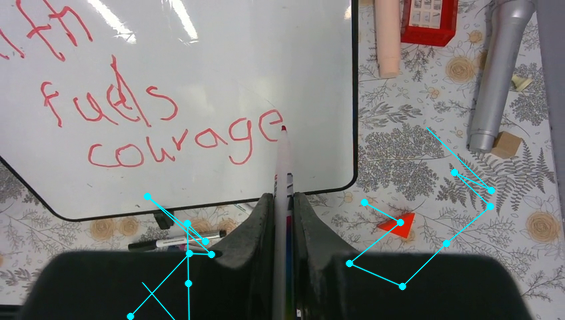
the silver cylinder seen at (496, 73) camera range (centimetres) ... 37.4
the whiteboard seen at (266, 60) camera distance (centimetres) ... 27.0
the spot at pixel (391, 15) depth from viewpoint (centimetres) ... 39.6
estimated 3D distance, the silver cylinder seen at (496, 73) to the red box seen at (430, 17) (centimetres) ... 12.5
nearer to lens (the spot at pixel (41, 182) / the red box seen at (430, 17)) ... spot at pixel (41, 182)
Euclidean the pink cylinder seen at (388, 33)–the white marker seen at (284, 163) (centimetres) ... 32.9
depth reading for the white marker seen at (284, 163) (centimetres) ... 16.0
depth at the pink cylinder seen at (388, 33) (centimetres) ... 39.7
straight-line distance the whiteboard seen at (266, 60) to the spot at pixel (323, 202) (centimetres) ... 21.2
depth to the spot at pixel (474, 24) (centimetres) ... 41.6
